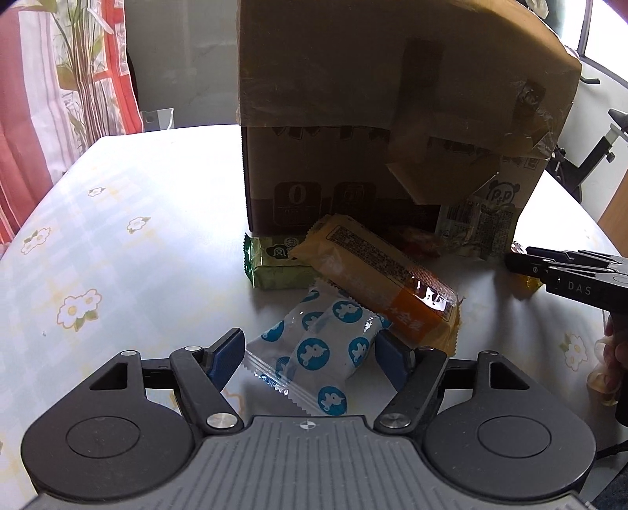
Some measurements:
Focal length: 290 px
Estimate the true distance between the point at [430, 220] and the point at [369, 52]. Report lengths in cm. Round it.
Straight line: 16 centimetres.
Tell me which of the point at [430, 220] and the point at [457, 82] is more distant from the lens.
The point at [430, 220] is the more distant one.
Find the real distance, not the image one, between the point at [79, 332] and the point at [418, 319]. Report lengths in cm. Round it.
Around 24 centimetres, point to point.
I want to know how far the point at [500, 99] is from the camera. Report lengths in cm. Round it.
16 centimetres, roughly.
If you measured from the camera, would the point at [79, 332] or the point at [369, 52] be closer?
The point at [369, 52] is the nearer one.
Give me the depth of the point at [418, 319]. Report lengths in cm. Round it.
Somewhere near 17 centimetres.
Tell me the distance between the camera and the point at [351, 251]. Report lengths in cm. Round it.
Its depth is about 18 centimetres.
